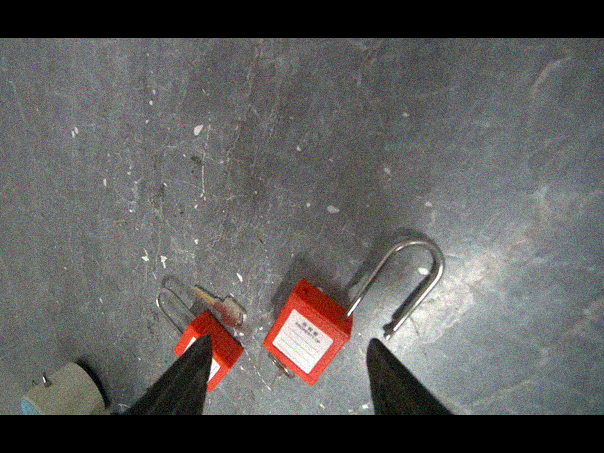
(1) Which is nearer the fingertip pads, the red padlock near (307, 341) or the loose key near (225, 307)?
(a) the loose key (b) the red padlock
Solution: (b)
